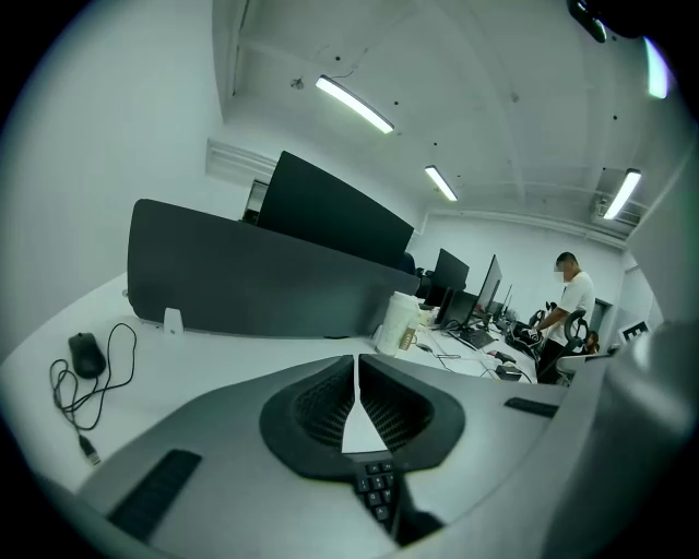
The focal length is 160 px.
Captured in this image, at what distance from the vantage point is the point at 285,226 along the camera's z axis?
43.3 centimetres

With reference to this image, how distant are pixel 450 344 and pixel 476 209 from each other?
4.412 meters

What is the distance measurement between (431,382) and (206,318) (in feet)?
1.318

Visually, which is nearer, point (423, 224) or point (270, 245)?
point (270, 245)

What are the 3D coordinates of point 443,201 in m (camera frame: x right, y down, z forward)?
(2.640, -2.150, 4.157)

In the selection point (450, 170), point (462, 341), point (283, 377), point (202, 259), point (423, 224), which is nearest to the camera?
point (283, 377)

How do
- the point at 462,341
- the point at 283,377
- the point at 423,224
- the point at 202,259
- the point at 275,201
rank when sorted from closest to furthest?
the point at 283,377
the point at 202,259
the point at 275,201
the point at 462,341
the point at 423,224

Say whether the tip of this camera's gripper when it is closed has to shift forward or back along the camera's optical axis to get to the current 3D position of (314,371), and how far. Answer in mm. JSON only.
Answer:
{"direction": "back", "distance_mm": 31}

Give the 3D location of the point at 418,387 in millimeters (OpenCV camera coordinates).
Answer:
(30, 51, 64)

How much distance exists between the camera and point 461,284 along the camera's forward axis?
1.207 meters

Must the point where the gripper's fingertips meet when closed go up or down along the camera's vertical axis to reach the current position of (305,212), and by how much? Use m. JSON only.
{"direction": "up", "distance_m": 0.236}

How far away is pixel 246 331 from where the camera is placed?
330 millimetres

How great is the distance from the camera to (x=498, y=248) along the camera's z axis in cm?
301.5

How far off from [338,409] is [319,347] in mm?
353

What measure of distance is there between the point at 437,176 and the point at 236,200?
12.110 feet

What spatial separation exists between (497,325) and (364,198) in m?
1.971

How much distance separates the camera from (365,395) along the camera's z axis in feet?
0.317

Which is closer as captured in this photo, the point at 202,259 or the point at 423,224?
the point at 202,259

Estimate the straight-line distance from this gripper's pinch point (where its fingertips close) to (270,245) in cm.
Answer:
28.3

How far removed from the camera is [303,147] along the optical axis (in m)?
2.453

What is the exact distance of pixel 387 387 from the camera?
77 mm

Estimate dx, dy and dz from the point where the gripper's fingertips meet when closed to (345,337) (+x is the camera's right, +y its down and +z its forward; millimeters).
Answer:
(-28, 144, 396)

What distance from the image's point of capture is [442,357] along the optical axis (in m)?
0.542

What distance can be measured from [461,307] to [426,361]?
25.93 inches

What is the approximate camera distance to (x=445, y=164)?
110.95 inches

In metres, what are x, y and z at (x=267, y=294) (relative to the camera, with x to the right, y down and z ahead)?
(-0.183, 0.039, 0.332)

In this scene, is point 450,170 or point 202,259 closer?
point 202,259
